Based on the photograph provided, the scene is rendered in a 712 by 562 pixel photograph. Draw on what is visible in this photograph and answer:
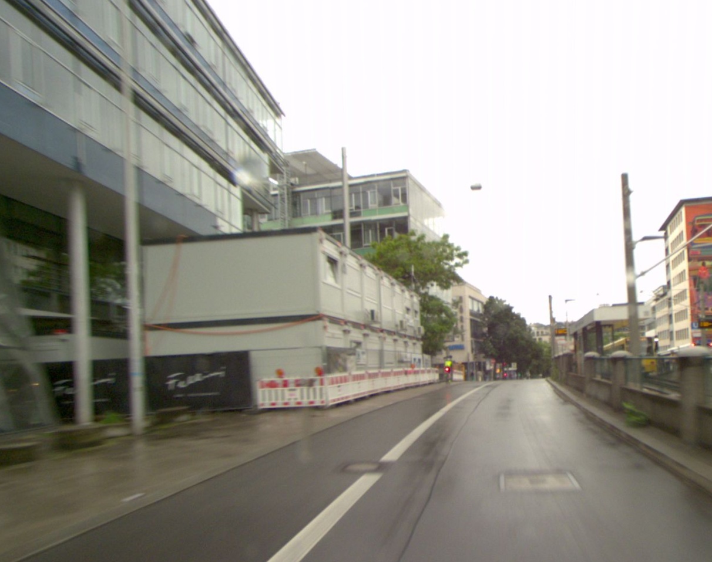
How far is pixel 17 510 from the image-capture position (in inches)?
279

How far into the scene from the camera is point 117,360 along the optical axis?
21.4m

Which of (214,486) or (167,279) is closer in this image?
(214,486)

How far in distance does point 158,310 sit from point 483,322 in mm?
58980

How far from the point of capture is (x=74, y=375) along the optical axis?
1881 cm

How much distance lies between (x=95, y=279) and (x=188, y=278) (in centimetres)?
992

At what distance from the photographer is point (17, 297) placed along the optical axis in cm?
1829

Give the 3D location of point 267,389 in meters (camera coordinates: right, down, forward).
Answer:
(-2.62, 3.45, 17.51)

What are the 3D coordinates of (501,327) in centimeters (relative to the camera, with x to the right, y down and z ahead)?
(2089, 633, 7358)

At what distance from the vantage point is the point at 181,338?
1913 centimetres

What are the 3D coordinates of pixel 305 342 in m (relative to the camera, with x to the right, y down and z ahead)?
(-1.45, 2.01, 17.85)

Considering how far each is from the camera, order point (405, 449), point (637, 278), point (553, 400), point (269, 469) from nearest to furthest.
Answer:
point (269, 469) < point (405, 449) < point (637, 278) < point (553, 400)

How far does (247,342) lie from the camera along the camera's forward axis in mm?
18450

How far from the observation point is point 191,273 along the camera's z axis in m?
19.3

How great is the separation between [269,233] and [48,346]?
7863 millimetres

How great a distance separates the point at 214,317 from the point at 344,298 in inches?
169

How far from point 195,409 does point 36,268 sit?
1118cm

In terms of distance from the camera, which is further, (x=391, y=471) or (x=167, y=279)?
(x=167, y=279)

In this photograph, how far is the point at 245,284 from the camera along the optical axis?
18704 millimetres

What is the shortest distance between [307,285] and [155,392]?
5.75 meters

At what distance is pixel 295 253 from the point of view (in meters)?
18.3

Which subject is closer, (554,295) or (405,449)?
(405,449)

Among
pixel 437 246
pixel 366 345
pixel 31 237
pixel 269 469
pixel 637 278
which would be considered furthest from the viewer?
pixel 437 246
